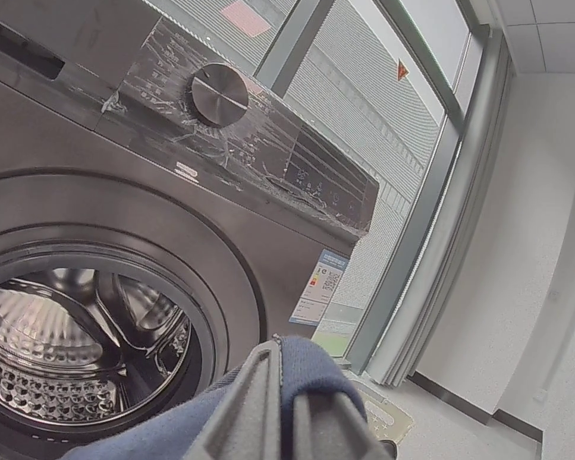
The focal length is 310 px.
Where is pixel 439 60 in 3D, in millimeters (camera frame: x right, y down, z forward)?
(1079, -1153, 1821)

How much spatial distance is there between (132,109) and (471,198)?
2.35 meters

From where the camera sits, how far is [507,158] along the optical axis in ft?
7.20

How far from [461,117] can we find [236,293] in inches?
93.50

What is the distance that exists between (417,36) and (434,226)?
4.164 ft

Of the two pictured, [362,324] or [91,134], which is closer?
[91,134]

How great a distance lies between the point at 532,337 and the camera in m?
1.91

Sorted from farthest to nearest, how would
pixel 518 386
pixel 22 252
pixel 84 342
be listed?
pixel 518 386 → pixel 84 342 → pixel 22 252

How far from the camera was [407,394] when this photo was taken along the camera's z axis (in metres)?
2.00

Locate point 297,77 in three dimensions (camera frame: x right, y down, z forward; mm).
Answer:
(42, -629, 1176)

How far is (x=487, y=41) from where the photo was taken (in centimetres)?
201.6

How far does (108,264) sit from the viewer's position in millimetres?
265

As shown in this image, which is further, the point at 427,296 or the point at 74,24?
the point at 427,296

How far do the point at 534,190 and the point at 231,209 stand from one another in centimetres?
262.4

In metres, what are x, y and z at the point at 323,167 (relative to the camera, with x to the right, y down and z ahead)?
(0.045, -0.078, 0.377)

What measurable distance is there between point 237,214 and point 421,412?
6.867 feet

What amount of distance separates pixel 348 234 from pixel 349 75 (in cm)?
121.8

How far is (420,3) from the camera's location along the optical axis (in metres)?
1.53

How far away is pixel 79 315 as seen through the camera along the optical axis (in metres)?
0.52

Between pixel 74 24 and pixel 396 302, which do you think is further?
pixel 396 302

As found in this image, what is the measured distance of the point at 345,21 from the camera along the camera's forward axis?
123.9 cm

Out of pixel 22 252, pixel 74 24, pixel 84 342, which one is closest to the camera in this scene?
pixel 74 24

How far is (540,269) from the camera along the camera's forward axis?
1.88 meters
